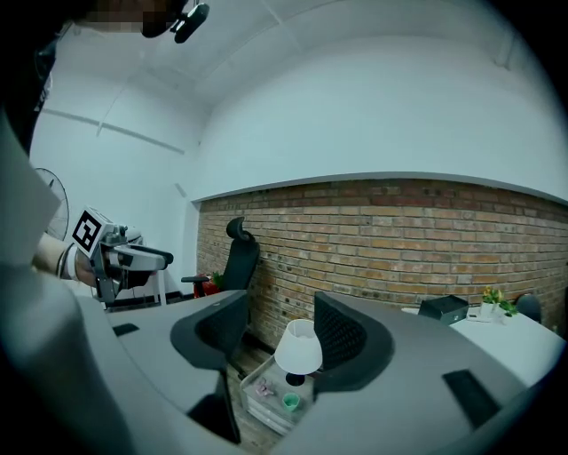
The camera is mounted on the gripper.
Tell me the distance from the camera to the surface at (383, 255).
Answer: It's roughly 62.9 cm from the lens.
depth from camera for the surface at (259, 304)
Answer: I'd say 104.7 cm.
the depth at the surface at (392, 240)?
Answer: I'd estimate 61.1 cm.
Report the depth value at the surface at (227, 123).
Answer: The depth is 140.0 cm.
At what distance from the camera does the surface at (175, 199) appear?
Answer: Looks like 154.9 cm.
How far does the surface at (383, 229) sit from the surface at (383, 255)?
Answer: My estimate is 14.2 cm.
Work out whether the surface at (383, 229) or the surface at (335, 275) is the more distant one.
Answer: It would be the surface at (335, 275).
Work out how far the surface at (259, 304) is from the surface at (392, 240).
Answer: Roughly 107.9 cm in a straight line.
